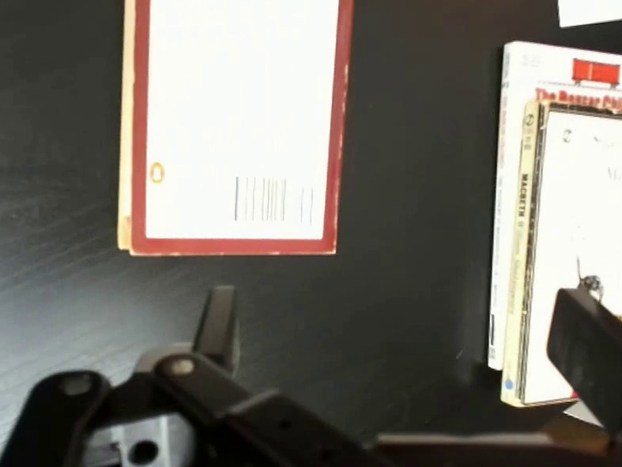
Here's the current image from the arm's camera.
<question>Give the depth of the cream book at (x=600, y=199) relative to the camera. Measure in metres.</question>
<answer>0.359 metres</answer>
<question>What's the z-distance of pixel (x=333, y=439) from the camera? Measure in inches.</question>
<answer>3.4 inches</answer>
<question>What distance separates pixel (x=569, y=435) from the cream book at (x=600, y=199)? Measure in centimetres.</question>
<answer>16.4 centimetres</answer>
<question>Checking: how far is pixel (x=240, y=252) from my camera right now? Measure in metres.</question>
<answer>0.281 metres</answer>
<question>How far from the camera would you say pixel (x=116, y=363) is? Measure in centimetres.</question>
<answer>26.3 centimetres</answer>
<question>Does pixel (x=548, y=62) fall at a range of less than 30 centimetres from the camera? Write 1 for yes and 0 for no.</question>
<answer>0</answer>
